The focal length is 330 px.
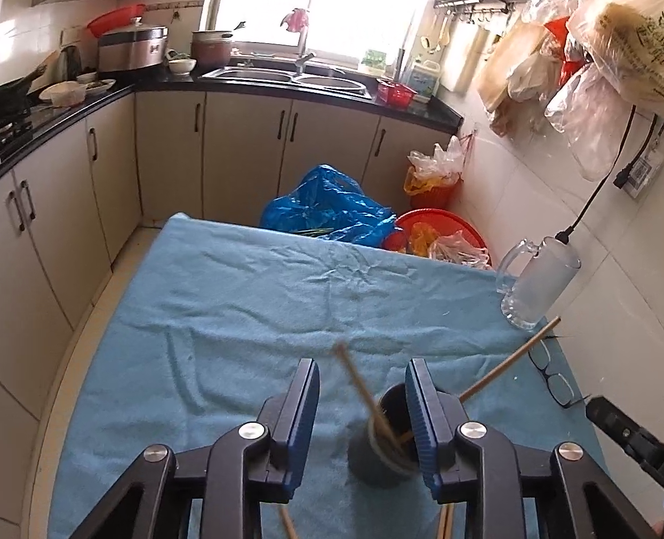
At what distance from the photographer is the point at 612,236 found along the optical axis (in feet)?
1.604

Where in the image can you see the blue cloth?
[238,312]

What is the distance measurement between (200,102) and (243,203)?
0.524 meters

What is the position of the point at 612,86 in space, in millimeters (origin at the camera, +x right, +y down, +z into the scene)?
(556, -391, 404)

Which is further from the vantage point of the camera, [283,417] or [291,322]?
[291,322]

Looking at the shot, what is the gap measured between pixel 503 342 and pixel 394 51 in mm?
1716

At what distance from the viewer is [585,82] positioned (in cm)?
42.4

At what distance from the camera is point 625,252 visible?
0.452m

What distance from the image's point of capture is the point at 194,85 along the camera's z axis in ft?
3.676

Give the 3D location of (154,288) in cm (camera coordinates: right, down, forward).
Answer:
(-24.3, 2.3, 40.0)

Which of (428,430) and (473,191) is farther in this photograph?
(473,191)

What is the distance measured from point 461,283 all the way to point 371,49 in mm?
1557

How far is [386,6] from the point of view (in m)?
1.360

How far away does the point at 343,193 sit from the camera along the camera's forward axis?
0.844 m

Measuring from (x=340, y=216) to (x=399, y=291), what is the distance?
1.134 feet

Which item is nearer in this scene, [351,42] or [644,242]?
[644,242]

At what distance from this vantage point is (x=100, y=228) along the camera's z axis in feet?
3.665

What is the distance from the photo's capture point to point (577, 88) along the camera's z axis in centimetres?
44.0
